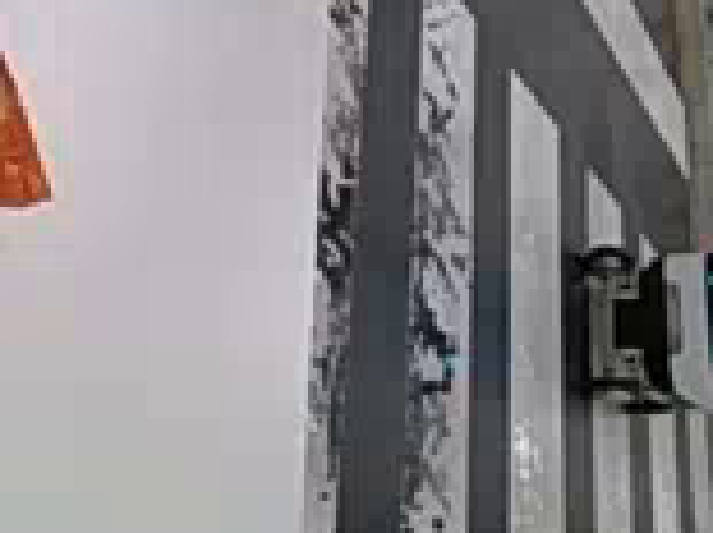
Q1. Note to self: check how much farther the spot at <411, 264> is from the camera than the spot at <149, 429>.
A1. 7.1 ft

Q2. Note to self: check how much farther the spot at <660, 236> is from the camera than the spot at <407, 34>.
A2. 9.2 ft

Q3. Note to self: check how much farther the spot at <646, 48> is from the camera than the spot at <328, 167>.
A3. 11.6 ft

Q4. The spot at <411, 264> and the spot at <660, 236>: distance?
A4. 10.7 ft

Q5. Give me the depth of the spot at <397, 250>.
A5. 8.5 ft

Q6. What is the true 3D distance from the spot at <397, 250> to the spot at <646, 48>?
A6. 12.4 ft

